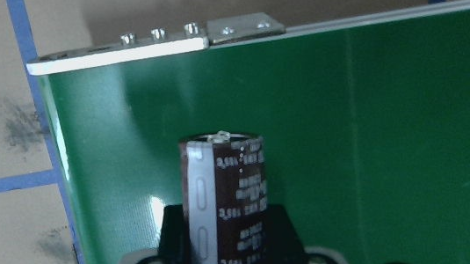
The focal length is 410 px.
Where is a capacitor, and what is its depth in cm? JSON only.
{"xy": [222, 164], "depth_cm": 13.0}
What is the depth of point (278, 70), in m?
0.179
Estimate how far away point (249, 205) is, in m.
0.132
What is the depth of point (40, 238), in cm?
28.1
